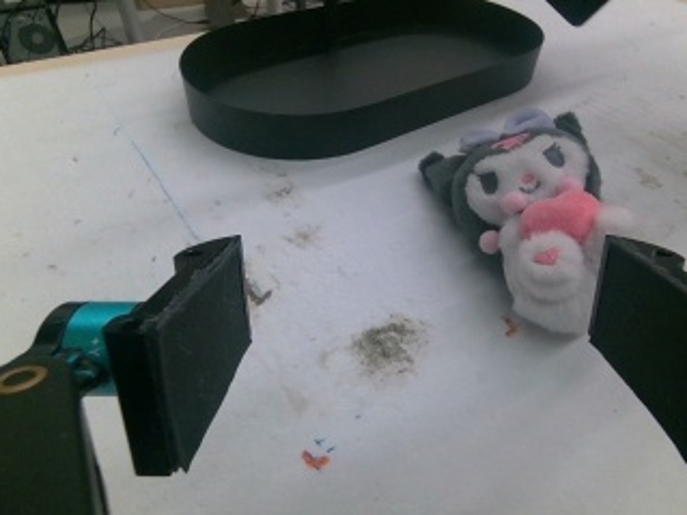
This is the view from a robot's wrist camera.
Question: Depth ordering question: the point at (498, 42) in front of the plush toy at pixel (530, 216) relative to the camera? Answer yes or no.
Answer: No.

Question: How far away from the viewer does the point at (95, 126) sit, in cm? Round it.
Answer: Depth: 31cm.

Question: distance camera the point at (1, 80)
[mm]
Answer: Its depth is about 353mm.

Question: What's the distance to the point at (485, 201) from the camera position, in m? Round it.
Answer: I'd say 0.20m.

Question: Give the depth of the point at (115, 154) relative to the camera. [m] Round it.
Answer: I'd say 0.29m.

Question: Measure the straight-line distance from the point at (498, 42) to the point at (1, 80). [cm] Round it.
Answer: Close to 40cm.

